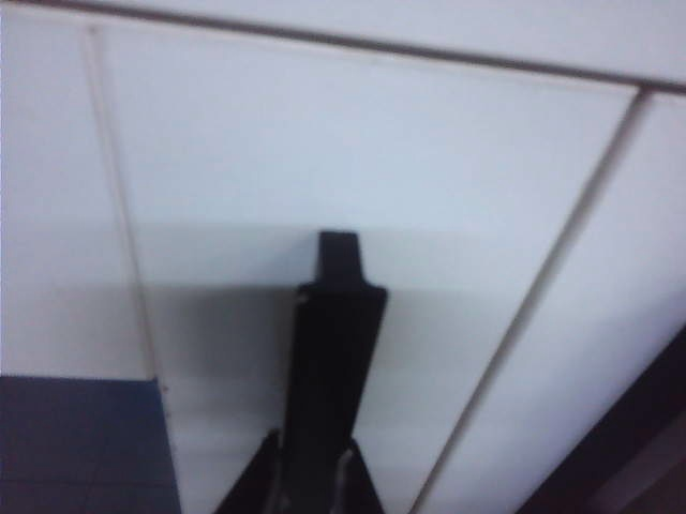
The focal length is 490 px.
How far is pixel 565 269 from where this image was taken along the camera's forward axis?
0.336ft

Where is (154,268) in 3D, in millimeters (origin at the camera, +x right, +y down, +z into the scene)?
(-39, 2, 97)

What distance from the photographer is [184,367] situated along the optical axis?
0.378ft

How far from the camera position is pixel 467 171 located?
0.283 ft

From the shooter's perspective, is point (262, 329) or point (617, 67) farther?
point (262, 329)

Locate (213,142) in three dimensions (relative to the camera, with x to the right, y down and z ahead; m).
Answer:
(-0.023, -0.019, 0.081)

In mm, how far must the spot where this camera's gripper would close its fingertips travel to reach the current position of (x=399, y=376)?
37

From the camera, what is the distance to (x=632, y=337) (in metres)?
0.12

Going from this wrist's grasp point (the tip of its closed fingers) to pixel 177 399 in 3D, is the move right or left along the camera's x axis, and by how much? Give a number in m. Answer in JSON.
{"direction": "left", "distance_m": 0.034}

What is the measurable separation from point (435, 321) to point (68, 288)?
7.9 cm

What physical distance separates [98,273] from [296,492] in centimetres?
5.9

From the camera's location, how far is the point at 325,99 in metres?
0.08

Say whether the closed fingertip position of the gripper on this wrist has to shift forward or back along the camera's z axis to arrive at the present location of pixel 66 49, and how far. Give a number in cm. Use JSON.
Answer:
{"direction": "back", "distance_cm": 2.4}

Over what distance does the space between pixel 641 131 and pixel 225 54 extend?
6.9cm

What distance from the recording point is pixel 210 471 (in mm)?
138

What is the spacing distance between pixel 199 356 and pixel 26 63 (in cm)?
6.8

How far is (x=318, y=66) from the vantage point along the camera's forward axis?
7.4 centimetres

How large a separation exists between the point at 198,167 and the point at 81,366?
0.07 meters

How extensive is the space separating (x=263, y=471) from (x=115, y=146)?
0.198ft

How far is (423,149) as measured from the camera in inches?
3.29

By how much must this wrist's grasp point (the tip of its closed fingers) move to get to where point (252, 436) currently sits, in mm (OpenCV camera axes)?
(-16, 8, 31)

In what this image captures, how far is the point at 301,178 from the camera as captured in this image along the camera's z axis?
8.6cm

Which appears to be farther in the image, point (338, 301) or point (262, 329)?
point (262, 329)

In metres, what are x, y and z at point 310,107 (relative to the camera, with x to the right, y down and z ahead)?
(-0.007, -0.024, 0.078)
